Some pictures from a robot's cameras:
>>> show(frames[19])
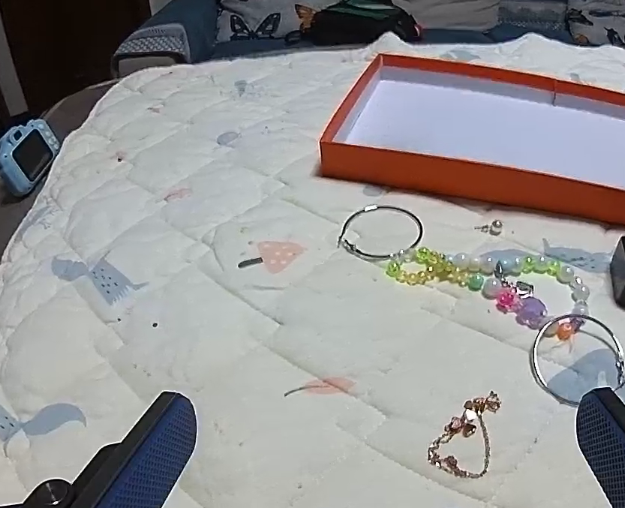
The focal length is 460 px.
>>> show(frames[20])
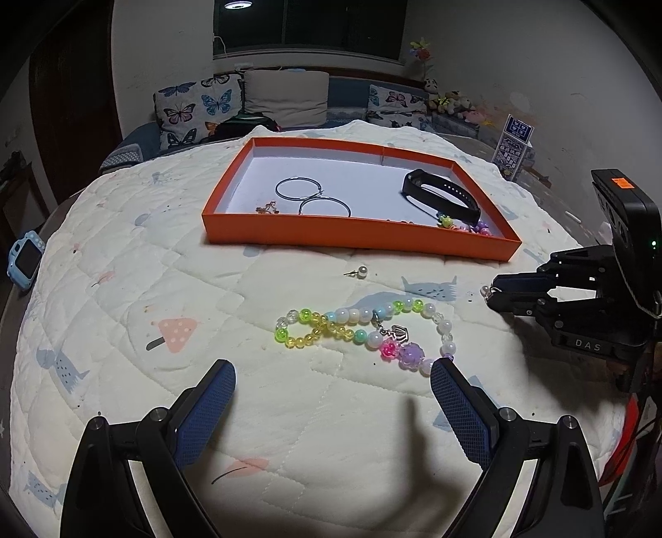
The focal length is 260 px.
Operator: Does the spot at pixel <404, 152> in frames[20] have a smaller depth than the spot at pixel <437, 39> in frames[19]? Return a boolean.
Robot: True
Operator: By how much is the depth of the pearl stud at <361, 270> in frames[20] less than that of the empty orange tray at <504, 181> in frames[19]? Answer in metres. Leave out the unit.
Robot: 0.093
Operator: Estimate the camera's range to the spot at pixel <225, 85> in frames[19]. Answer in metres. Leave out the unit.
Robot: 0.496
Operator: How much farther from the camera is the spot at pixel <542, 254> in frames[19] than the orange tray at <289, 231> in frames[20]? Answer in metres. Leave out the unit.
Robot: 0.068
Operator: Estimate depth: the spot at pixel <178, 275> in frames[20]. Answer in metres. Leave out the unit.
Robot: 0.173
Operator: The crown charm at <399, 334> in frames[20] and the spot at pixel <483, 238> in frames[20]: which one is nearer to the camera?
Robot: crown charm at <399, 334> in frames[20]
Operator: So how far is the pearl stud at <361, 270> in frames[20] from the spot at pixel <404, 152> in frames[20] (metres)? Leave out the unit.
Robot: 0.233
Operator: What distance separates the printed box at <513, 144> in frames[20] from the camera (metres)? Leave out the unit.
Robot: 0.351
